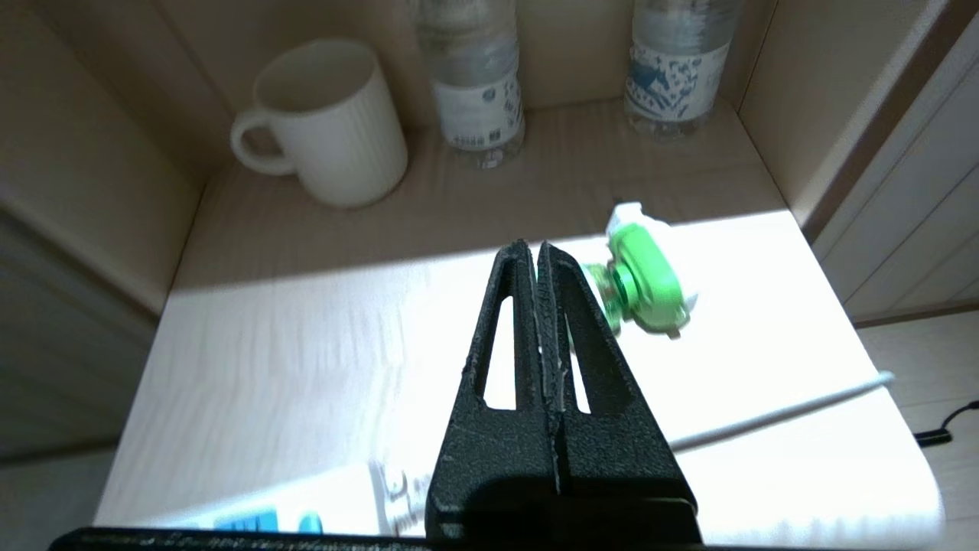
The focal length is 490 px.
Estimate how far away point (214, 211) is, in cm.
42.9
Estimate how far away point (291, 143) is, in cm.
35.2
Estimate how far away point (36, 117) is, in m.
0.300
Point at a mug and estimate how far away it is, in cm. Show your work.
Location: (321, 92)
Endpoints: (302, 183), (365, 45)
Size in pixels = √((365 - 302)² + (183 - 45)²) = 152 px
Actual size ≈ 11.7 cm
Distance = focal length · actual size / size in pixels = 490 · 11.7 / 152 = 37.7 cm
